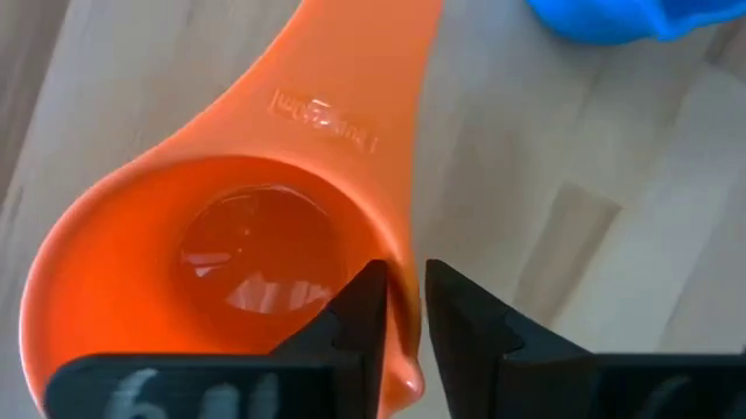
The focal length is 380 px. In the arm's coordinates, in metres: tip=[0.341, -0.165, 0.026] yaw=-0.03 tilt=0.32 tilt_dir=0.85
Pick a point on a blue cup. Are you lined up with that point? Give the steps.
Blue cup: pixel (607, 22)
Where the gripper would land: (383, 253)
Error right in the image ≈ 0.065 m
Error up in the image ≈ 0.077 m
Image right, in the arm's axes = (cos(yaw), sin(yaw)) = (cos(-0.03), sin(-0.03)) = (1.000, -0.030)
Image up, in the arm's axes = (-sin(yaw), cos(yaw)) = (0.030, 1.000)
Move = error right × image right + error up × image up = 0.065 × (1.000, -0.030) + 0.077 × (0.030, 1.000) = (0.067, 0.075) m
New position = tip + move = (0.341, -0.165) + (0.067, 0.075) = (0.408, -0.090) m
Length of the move = √(0.067² + 0.075²) = 0.101 m
Lined up (within 0.02 m)? 0.101 ≥ 0.02, so no
